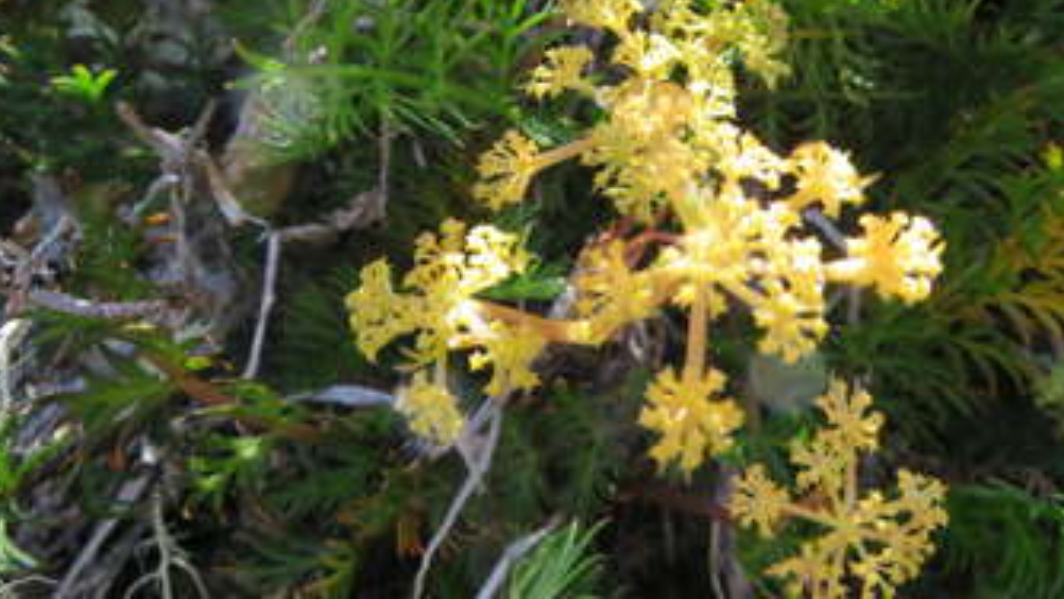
Prompt: Quick one: depth of the yellow umbel flower located at (689, 415)?
Response: 0.241 m

Prompt: Please report the distance between the lens and the spot at (791, 262).
Response: 0.237 m

Prompt: How far does the camera sit from the spot at (473, 36)?
Response: 0.300 m

Prompt: What's the distance to the spot at (113, 46) from the camera position?
Response: 0.334 m

Prompt: Camera-to-spot at (463, 71) range?
Response: 0.302 m

Prompt: need distance the spot at (463, 71) to the yellow umbel flower located at (689, 415)
Response: 0.077 m

